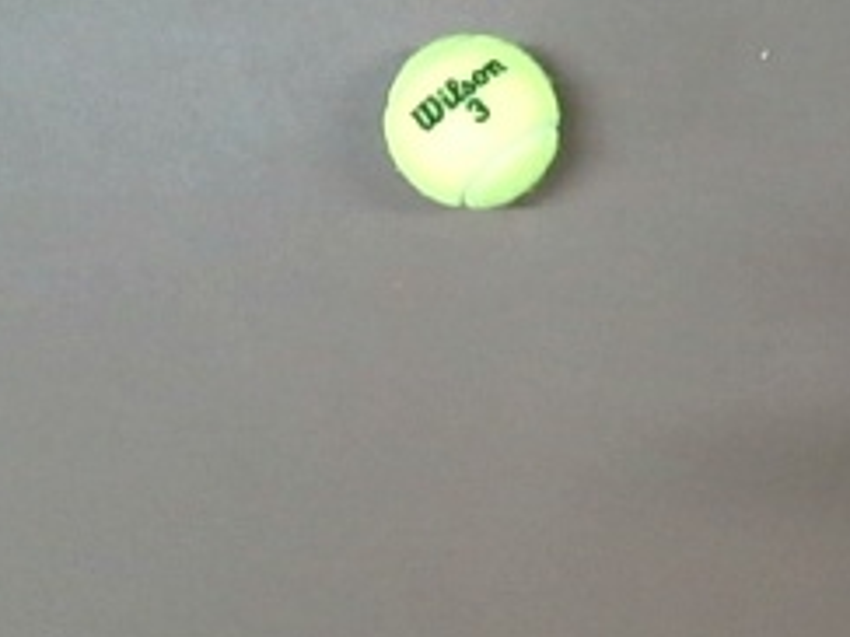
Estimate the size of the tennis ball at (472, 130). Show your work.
Real size ~ 6.6 cm
Endpoints: (472, 36), (472, 208)
Apparent size = 208 - 36 = 172 px
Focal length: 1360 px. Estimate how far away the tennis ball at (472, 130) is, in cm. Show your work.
Distance from the camera = focal length * real size / apparent size = 1360 * 6.6 / 172 = 52.2 cm
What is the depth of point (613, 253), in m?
0.582
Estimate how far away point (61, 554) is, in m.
0.606
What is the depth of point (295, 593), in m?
0.607
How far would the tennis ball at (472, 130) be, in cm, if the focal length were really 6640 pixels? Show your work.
Distance from the camera = focal length * real size / apparent size = 6640 * 6.6 / 172 = 254.8 cm
